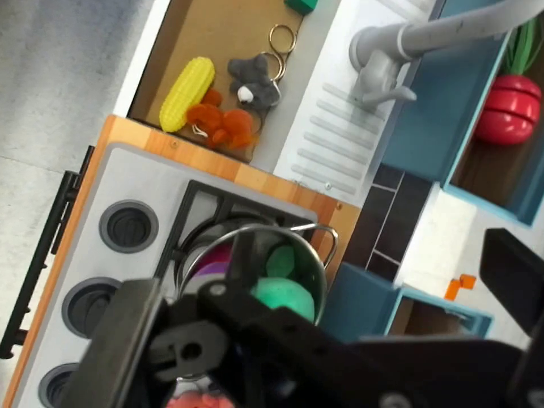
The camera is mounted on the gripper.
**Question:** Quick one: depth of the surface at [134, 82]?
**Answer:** I'd estimate 39.6 cm.

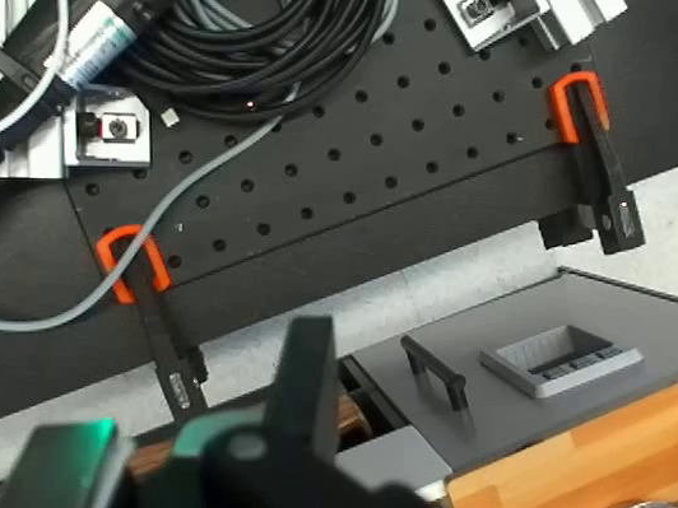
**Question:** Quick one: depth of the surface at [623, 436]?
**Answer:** I'd estimate 70.3 cm.

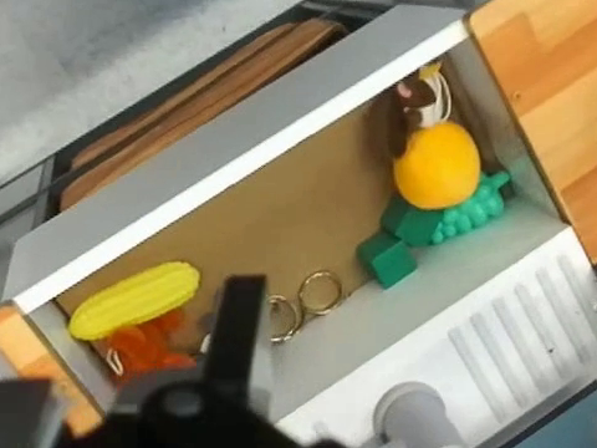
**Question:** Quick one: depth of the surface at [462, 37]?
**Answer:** I'd estimate 56.7 cm.

